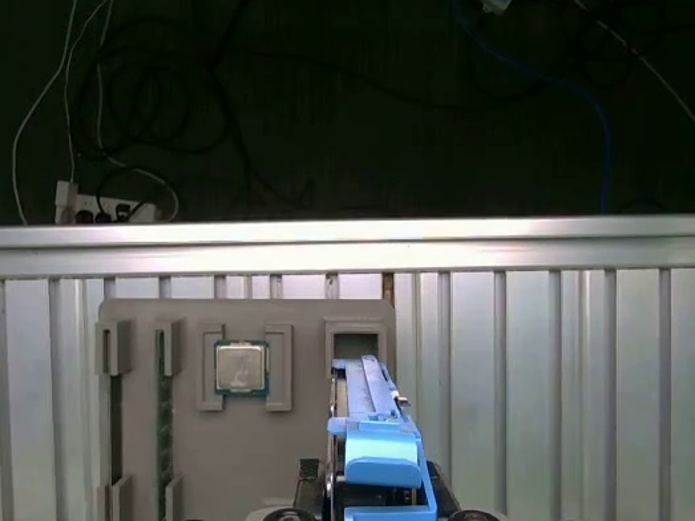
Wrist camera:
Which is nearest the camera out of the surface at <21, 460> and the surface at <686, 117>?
Pretty sure it's the surface at <21, 460>.
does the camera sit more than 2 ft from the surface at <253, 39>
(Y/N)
Y
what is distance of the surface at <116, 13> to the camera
Close to 4.0 ft.
